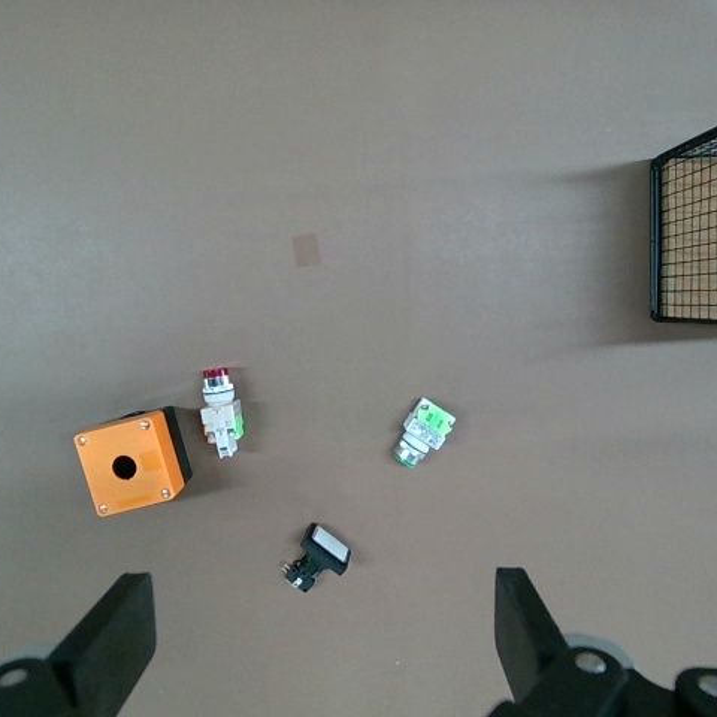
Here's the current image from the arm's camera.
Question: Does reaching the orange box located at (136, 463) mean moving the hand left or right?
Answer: left

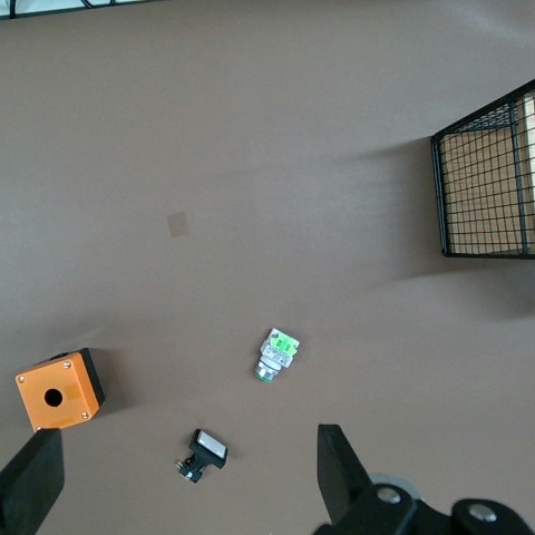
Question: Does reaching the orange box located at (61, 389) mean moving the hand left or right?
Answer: left

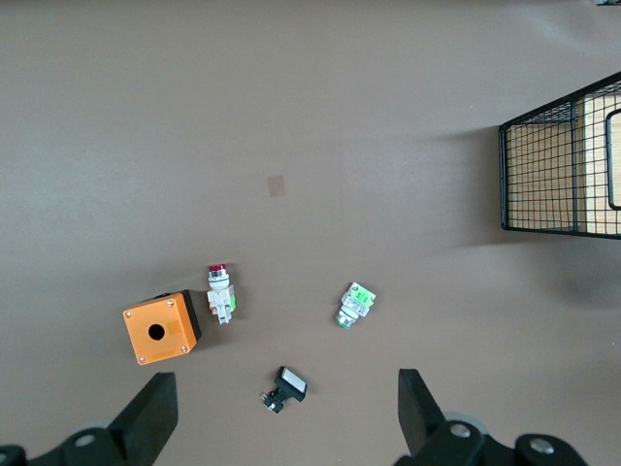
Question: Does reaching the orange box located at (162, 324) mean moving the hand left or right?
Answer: left

